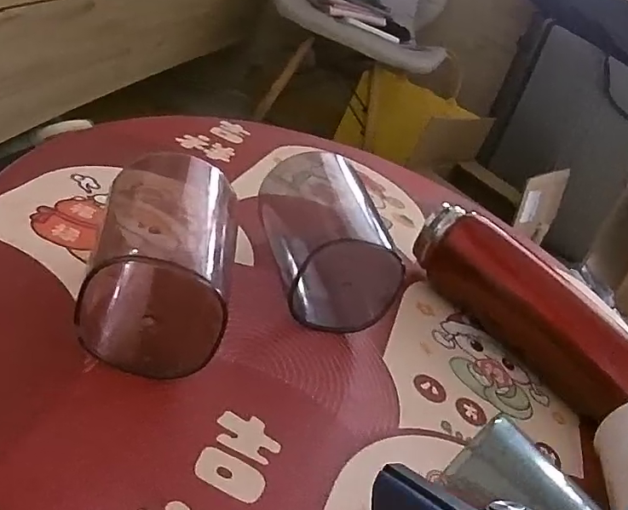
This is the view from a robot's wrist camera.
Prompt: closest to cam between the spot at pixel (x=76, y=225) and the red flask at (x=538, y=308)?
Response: spot at pixel (x=76, y=225)

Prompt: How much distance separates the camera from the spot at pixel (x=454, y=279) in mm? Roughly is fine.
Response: 428

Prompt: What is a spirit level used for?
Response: A spirit level is used to check whether a surface is level or upright.

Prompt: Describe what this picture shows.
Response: Two see-through cups and a shiny red bottle are on a red table with cartoon pictures and Chinese characters, with a chair and a yellow bag behind it.

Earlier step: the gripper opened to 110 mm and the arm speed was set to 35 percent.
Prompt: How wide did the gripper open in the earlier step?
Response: 110 mm

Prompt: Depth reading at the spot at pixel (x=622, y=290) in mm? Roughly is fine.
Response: 1883

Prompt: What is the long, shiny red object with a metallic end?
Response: It is a bottle or flask lying on its side.

